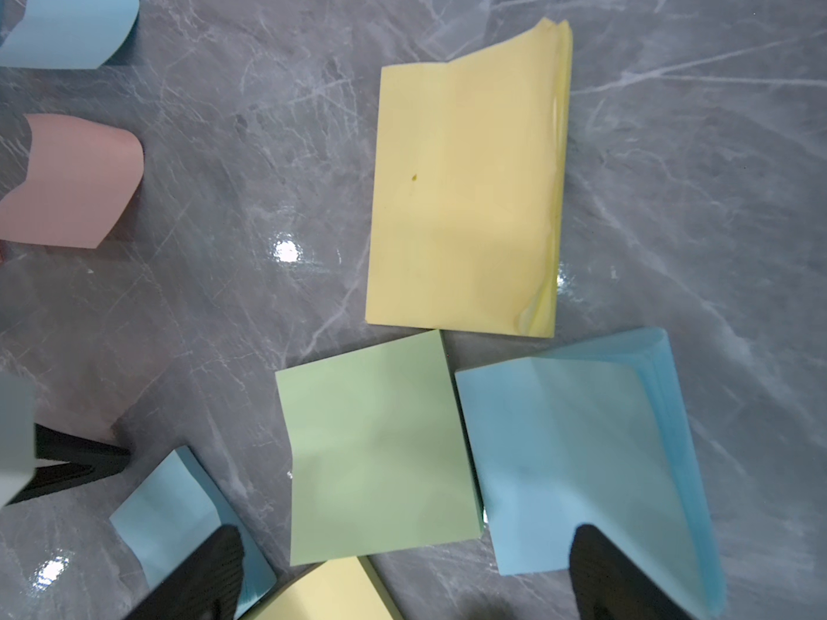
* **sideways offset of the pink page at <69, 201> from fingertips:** Left 18.5 centimeters.
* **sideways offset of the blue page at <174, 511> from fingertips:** Left 11.5 centimeters.
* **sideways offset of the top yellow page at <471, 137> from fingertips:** Right 2.4 centimeters.
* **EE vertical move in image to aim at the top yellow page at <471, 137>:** Up.
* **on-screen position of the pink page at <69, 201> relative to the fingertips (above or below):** Above.
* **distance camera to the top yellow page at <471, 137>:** 15.3 centimeters.
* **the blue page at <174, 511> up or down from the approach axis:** Down.
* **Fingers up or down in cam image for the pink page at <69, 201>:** Up.
